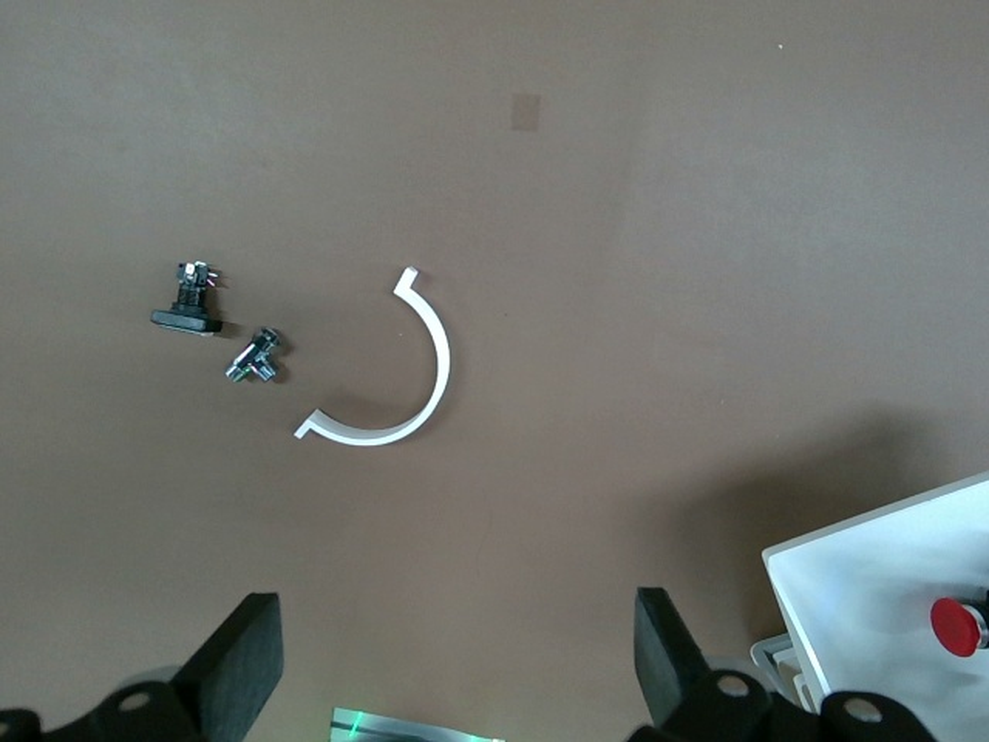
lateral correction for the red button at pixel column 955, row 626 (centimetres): right by 33.4
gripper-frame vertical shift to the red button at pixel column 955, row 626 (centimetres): down by 13.7
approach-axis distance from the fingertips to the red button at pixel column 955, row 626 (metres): 0.248
